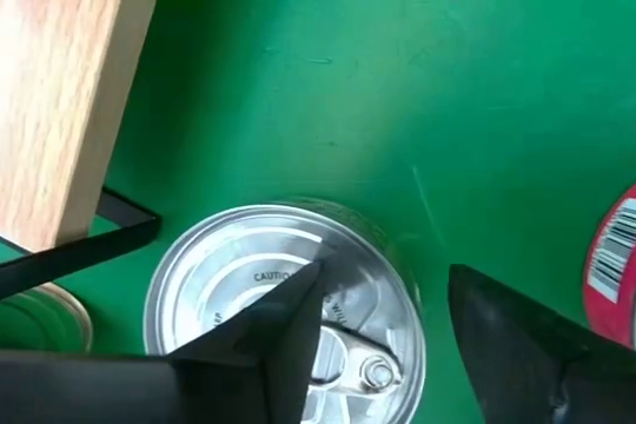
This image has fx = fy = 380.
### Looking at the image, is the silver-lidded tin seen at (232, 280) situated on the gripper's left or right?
Left.

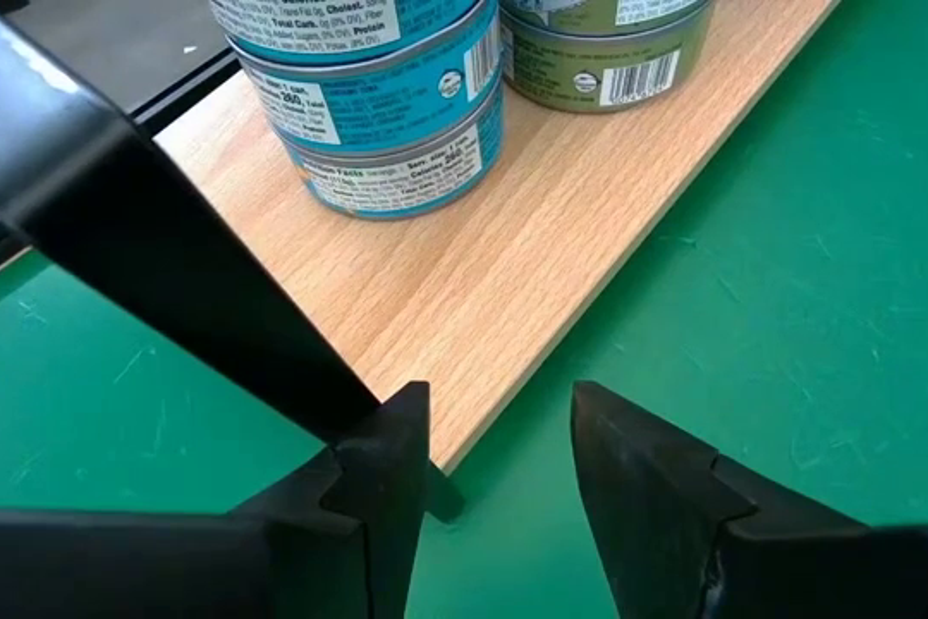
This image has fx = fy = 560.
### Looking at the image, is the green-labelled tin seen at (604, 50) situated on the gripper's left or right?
Right.

